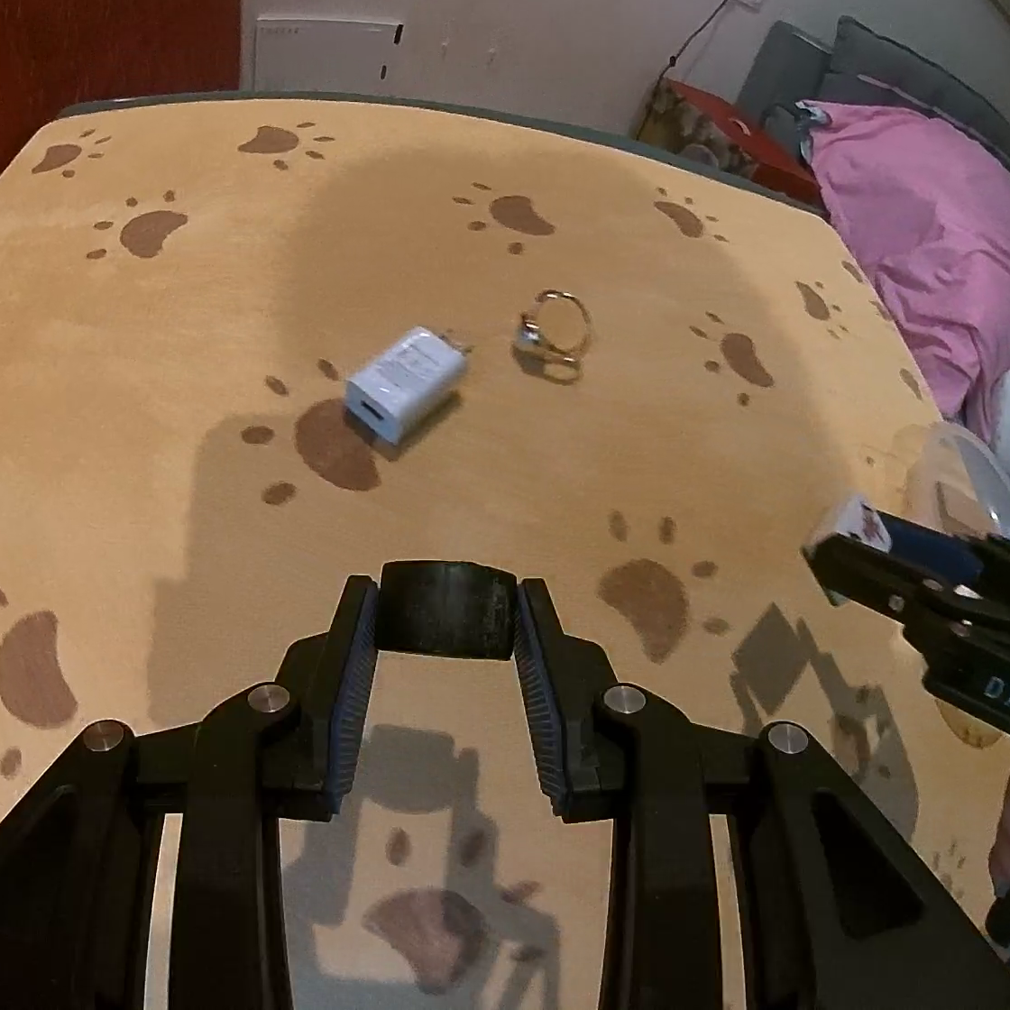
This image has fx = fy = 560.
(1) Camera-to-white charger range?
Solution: ~0.22 meters.
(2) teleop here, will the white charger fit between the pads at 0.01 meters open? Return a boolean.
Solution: False
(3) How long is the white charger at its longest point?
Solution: ~0.05 meters.
